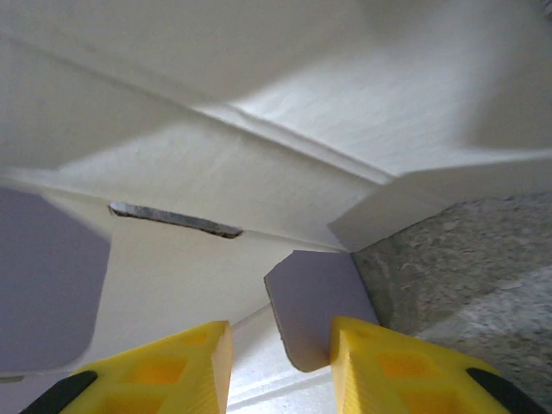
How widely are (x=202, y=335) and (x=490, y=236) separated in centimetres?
8.6

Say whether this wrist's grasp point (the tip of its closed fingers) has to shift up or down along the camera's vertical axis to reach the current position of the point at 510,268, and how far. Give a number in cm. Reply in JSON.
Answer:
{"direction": "up", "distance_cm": 1.8}

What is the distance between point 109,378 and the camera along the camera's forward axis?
0.062 meters

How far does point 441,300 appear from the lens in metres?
0.109

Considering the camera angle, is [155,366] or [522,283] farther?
[522,283]

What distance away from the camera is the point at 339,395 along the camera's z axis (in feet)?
0.275

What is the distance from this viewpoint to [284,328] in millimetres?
97

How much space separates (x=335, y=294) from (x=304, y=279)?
13 millimetres

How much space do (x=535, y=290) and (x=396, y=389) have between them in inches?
2.37

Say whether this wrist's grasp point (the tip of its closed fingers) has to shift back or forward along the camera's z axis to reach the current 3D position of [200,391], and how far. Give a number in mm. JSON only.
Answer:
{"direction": "back", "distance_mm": 32}

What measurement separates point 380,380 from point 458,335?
59mm

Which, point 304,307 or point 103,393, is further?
point 304,307

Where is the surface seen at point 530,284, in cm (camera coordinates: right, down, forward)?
(7.0, 2.1, 9.2)

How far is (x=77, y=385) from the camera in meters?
0.060

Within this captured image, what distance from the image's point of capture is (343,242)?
12.2 centimetres

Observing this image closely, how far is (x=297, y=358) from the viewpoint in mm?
93

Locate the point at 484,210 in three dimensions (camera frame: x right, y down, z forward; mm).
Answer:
(63, 1, 101)

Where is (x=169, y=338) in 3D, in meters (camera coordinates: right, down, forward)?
(-0.025, 0.031, 0.079)

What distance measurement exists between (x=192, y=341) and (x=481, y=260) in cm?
8.6

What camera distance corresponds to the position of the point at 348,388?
0.240ft

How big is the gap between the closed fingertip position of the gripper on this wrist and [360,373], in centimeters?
3.3

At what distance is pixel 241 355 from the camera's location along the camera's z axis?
0.612 ft

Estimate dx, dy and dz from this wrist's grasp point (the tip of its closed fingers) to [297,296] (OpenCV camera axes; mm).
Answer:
(5, -7, 13)

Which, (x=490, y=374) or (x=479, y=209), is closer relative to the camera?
(x=490, y=374)

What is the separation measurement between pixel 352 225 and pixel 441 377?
2.19 inches
